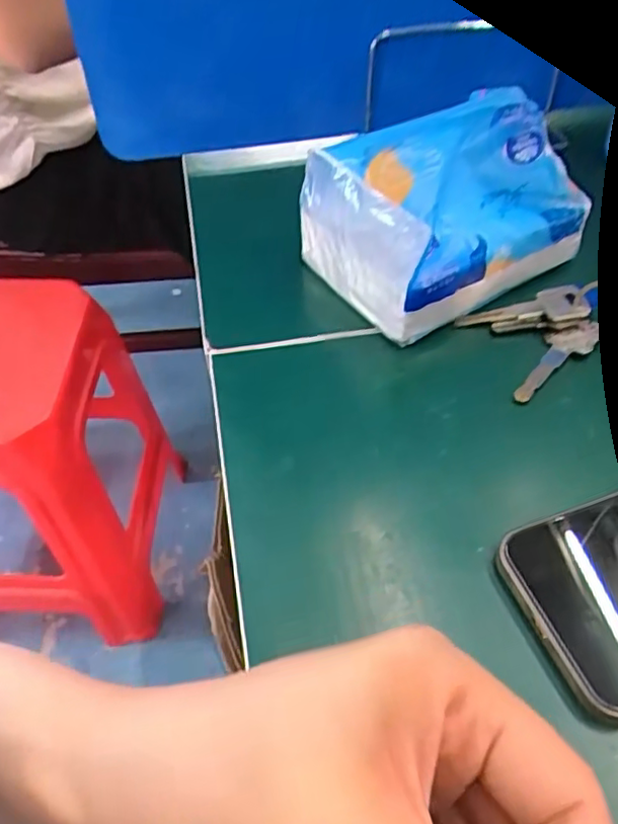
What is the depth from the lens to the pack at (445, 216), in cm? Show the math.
Edges: (304, 262), (547, 132)
Actual size across the view ~ 15.1 cm
Apparent size = sqrt((547 - 304)**2 + (262 - 132)**2) = 276 px
Focal length ~ 660 px
Distance = focal length * actual size / apparent size = 660 * 15.1 / 276 = 36.1 cm
